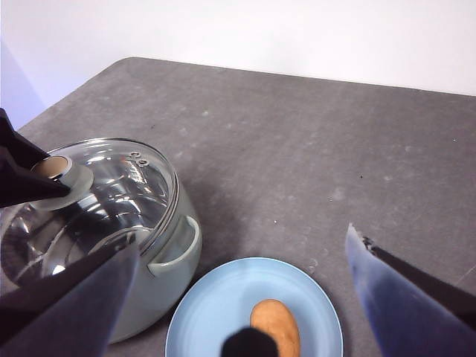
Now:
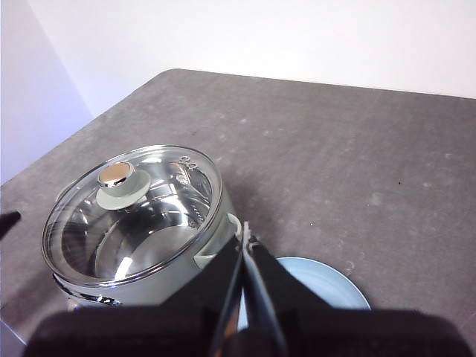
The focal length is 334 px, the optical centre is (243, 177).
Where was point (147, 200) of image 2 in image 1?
[98, 201]
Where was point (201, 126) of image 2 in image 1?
[161, 119]
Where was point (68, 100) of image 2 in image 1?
[17, 90]
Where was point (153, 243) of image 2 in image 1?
hidden
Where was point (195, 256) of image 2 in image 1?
[150, 265]
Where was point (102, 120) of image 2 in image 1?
[52, 112]
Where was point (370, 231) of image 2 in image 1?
[333, 227]
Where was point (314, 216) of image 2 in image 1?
[277, 213]
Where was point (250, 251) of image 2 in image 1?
on the gripper
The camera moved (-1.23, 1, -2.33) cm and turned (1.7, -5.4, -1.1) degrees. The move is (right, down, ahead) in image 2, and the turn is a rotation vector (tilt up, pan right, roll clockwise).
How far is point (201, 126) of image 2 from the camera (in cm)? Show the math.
Match in image 1: (161, 119)
Lens distortion: small
Without the rotation = (161, 119) rotated by (-1.7, 5.4, 1.1) degrees = (195, 129)
Disparity in x = 195 - 201 = -6 px, too small to triangulate
Depth ~ 79.8 cm
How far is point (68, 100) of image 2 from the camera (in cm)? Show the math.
Match in image 1: (17, 90)
Lens distortion: small
Without the rotation = (17, 90) rotated by (-1.7, 5.4, 1.1) degrees = (63, 101)
Disparity in x = 63 - 68 = -5 px, too small to triangulate
Depth ~ 150.9 cm
